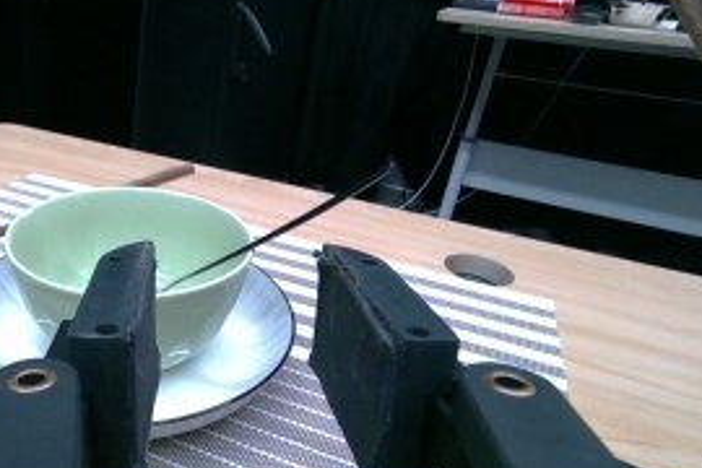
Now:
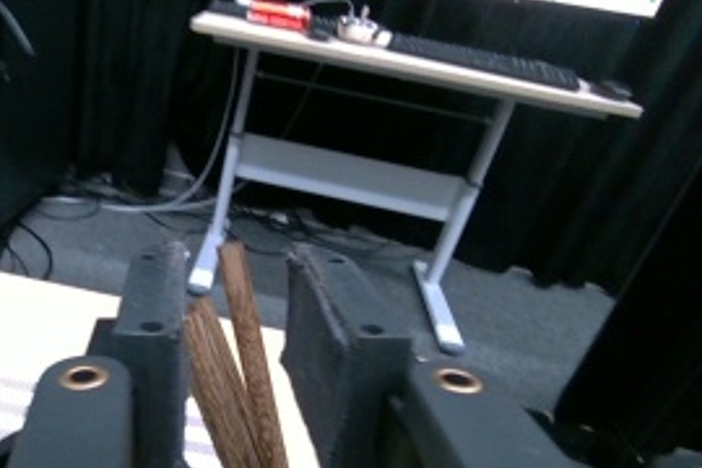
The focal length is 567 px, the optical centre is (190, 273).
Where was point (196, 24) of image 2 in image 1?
[441, 14]
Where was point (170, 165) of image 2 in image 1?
[387, 177]
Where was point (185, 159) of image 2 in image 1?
[404, 172]
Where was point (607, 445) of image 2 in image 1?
out of view
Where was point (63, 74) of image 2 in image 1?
[289, 82]
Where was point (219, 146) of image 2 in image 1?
[445, 155]
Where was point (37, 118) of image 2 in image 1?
[263, 122]
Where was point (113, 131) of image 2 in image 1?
[330, 141]
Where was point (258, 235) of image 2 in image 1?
hidden
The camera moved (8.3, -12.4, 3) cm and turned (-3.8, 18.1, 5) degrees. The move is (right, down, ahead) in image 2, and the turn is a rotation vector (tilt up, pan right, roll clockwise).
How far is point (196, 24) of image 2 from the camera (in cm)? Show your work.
Match in image 1: (441, 14)
Lens distortion: small
Corrected for the turn = (441, 14) rotated by (3.8, -18.1, -5) degrees = (229, -23)
Parallax in y = -23 - 24 = -47 px
Pixels from centre = -23 - 273 = -296 px
Depth = (focal length * move down - pixels from centre * move ahead) / parallax = (567 * (-12.4) - (-296) * 3) / (-47) = (-7030.8 - (-888)) / (-47) = -6142.8 / (-47) = 130.7 cm
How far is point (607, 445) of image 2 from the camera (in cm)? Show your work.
Match in image 1: out of view, so can't triangulate
Estimated depth ≈ 121.5 cm
